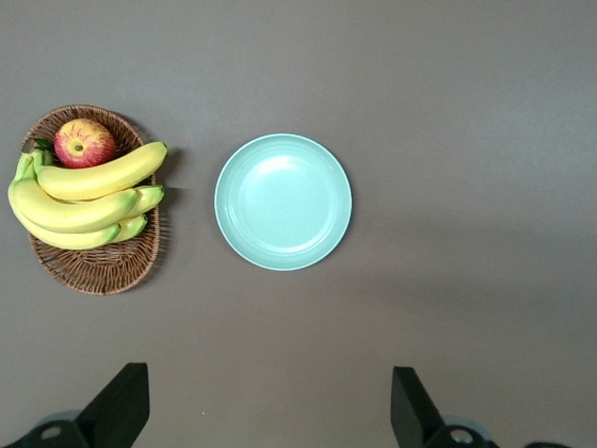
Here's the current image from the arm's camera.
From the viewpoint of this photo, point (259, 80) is 60 cm away.
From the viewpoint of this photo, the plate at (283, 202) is 62 cm away.
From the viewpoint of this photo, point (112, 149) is 57 cm away.
